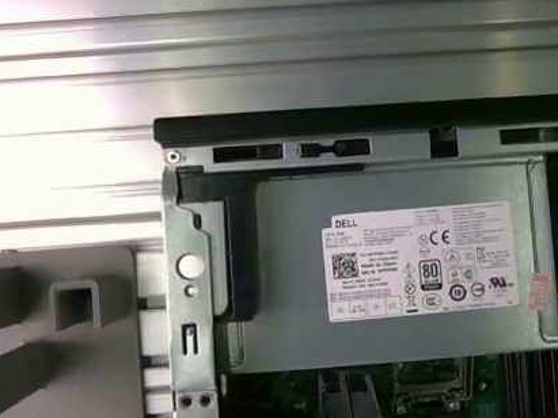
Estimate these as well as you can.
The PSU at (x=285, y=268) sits 21.6 centimeters from the camera.
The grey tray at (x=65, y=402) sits 37.2 centimeters from the camera.
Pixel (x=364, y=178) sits 21.5 centimeters from the camera.
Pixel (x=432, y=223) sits 21.4 centimeters from the camera.
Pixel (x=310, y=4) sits 37.9 centimeters from the camera.
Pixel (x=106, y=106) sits 38.3 centimeters from the camera.
